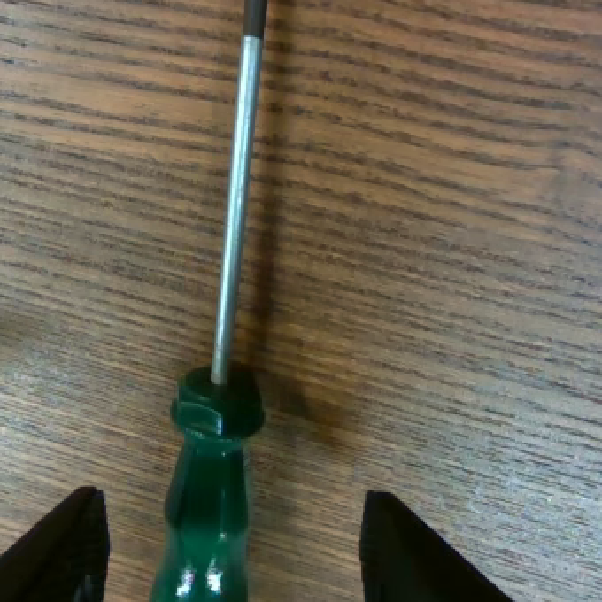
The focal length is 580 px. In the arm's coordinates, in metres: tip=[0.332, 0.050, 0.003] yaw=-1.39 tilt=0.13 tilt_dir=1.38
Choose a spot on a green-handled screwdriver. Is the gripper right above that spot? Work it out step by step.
Green-handled screwdriver: at (211, 503)
Where the gripper would land: (237, 498)
Gap right in the image ≈ -0.004 m
Gap up in the image ≈ -0.001 m
Image right, in the arm's axes = (cos(yaw), sin(yaw)) = (cos(-1.39), sin(-1.39)) = (0.180, -0.984)
Image up, in the arm's axes = (-sin(yaw), cos(yaw)) = (0.984, 0.180)
Move = gap right · image right + gap up · image up = -0.004 · (0.180, -0.984) + (-0.001) · (0.984, 0.180) = (-0.002, 0.004) m
Goal = tip + move = (0.332, 0.050) + (-0.002, 0.004) = (0.330, 0.054) m
Distance to move = √((-0.002)² + 0.004²) = 0.004 m
Lined up (within 0.02 m)? 0.004 < 0.02, so yes
